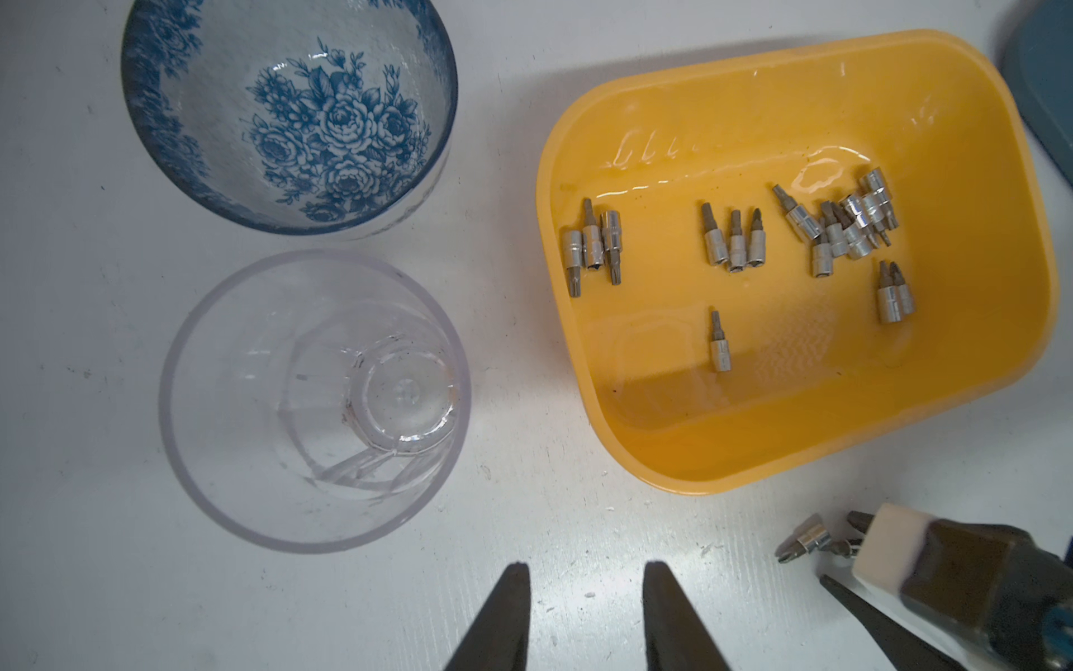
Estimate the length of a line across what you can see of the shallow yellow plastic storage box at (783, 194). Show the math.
Real span ≈ 17.0 cm
Edges: (748, 56), (849, 445)
Span in pixels = √((849 - 748)² + (445 - 56)²) = 402 px
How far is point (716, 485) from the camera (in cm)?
15.1
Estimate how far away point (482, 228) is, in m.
0.211
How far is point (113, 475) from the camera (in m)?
0.179
